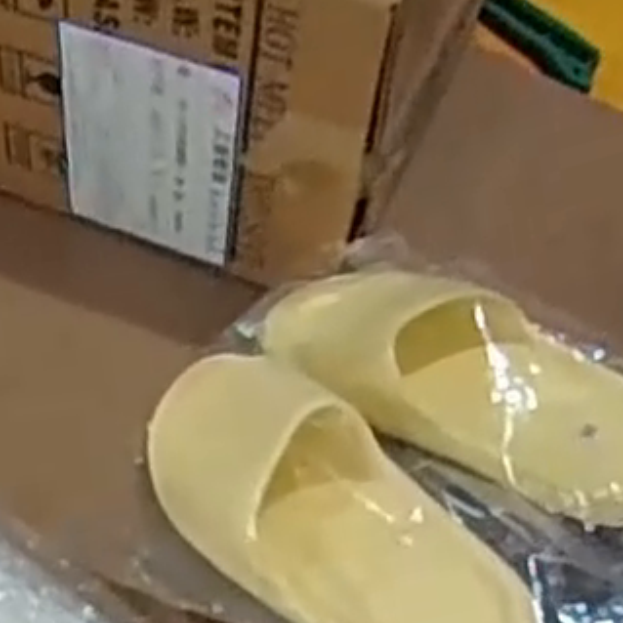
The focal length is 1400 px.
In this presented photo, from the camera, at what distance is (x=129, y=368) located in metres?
0.818

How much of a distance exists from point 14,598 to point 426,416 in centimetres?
22.9

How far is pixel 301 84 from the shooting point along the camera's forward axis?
731mm

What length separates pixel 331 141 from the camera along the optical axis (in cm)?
75.6

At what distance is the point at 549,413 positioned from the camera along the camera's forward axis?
2.370 feet

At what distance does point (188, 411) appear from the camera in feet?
2.536

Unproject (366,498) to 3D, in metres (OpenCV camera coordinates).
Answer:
(0.027, 0.091, 0.679)

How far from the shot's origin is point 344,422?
0.684m

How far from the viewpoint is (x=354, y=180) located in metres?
0.775

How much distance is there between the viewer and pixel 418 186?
0.914 metres

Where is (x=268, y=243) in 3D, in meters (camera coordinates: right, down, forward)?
(-0.026, -0.040, 0.824)

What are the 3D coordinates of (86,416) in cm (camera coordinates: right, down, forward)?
(-13.1, 6.1, 80.7)

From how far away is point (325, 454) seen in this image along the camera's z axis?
0.685 meters
